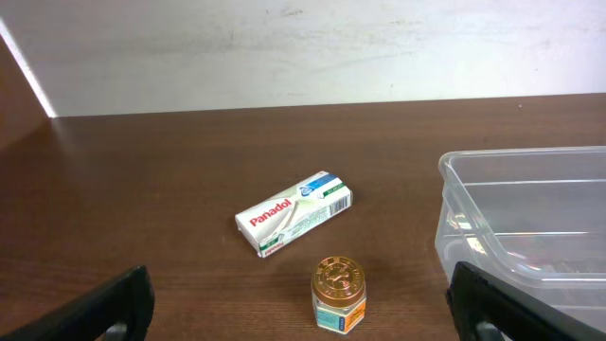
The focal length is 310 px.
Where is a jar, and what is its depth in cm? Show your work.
Position in the image: (337, 279)
Endpoints: (312, 295), (365, 295)
Size in pixels = 365 - 312 = 53 px
Real size: about 3.9 cm
Distance from the camera = focal length * real size / size in pixels = 310 * 3.9 / 53 = 22.8 cm
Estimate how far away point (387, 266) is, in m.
0.292
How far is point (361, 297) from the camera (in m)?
0.222
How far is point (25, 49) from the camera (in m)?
0.576
